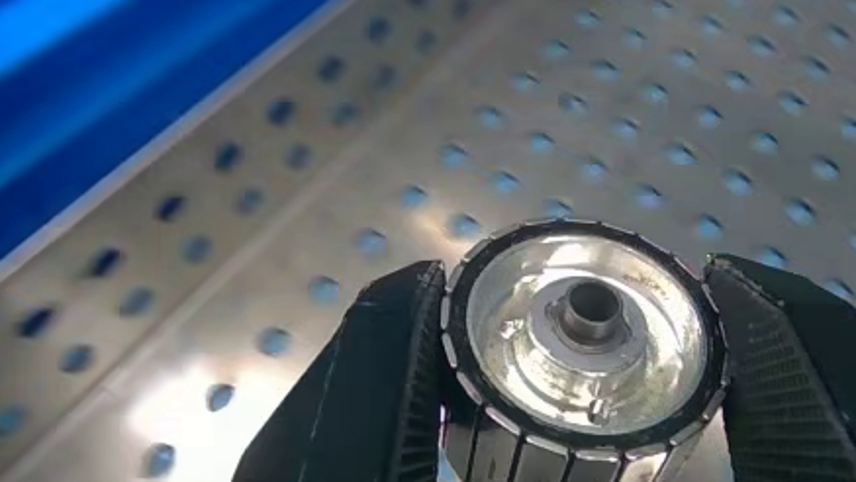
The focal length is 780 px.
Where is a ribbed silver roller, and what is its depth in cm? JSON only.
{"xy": [580, 332], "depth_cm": 8.6}
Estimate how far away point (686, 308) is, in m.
0.092
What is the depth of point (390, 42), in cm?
21.5
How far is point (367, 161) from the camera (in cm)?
20.8
